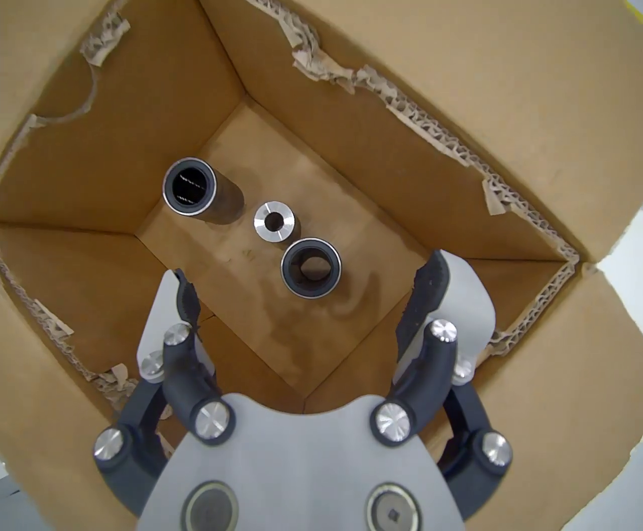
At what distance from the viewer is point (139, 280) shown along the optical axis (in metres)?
0.23

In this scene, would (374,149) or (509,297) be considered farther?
(374,149)

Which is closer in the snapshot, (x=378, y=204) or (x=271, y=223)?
(x=271, y=223)

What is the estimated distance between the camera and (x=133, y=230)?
27.9cm

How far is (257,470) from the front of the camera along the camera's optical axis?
0.05 m

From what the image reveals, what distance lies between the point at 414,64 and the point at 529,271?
125mm

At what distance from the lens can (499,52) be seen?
0.10 meters

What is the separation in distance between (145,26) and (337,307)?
0.28 metres

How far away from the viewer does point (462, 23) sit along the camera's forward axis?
10.1cm

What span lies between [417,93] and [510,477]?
200 mm

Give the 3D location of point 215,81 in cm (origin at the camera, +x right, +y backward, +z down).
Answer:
(-9.5, -22.7, -17.1)

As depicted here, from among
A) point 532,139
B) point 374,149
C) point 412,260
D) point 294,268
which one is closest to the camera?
point 532,139

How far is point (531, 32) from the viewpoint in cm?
9.7

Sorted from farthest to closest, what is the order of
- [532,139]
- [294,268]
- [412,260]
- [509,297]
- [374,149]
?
[412,260]
[294,268]
[374,149]
[509,297]
[532,139]

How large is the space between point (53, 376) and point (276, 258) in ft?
0.63

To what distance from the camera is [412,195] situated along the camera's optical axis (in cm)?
17.9

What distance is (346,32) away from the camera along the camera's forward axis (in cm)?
10.9

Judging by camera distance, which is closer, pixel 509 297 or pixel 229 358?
pixel 509 297

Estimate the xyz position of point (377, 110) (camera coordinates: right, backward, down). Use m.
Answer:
(0.036, -0.126, -0.078)

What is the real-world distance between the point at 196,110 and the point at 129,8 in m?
0.10

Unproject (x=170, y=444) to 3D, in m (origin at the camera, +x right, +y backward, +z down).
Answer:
(-0.082, -0.131, 0.110)

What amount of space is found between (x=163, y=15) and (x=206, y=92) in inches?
3.04

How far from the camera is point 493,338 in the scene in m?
0.11
